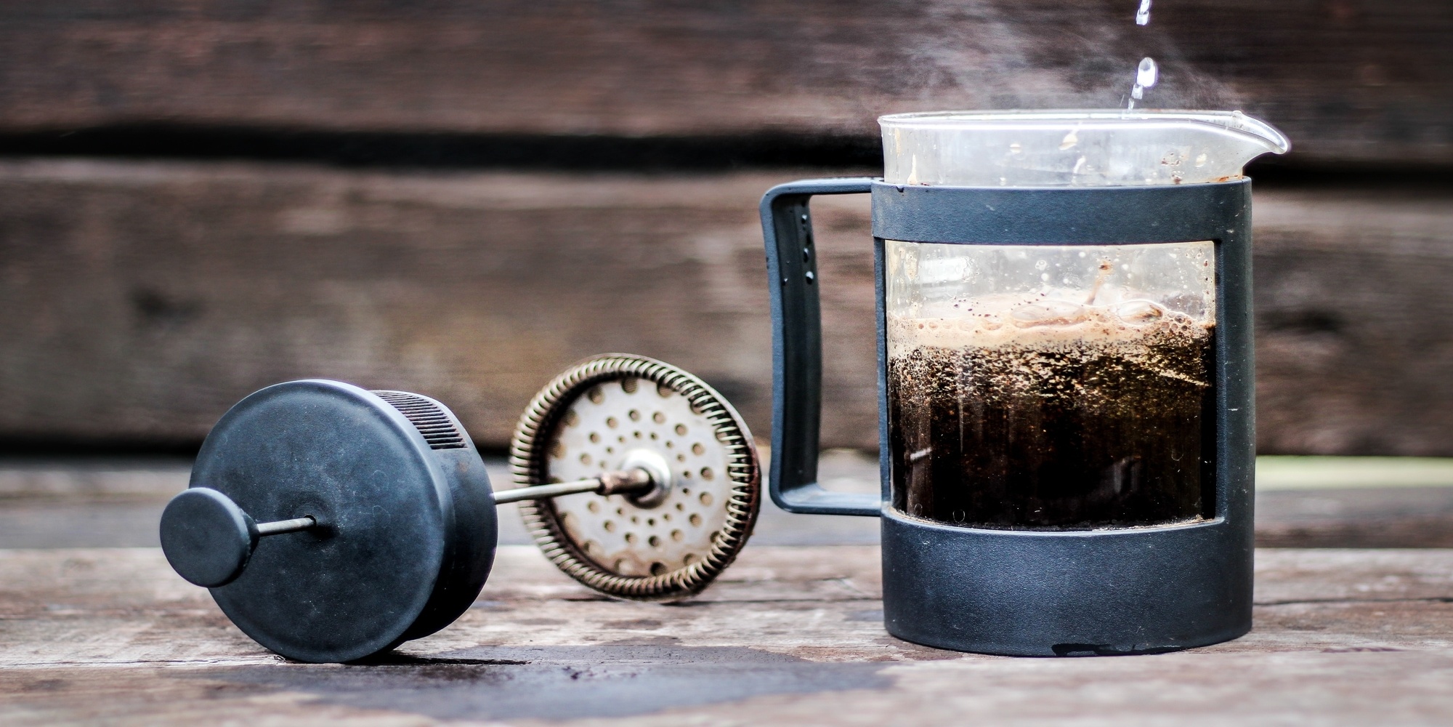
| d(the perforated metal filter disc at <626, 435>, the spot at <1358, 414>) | 11.5 inches |
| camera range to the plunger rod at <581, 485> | 26.8 inches |
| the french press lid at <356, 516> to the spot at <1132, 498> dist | 7.7 inches |
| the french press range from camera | 23.8 inches |
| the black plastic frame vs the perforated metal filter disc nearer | The black plastic frame |
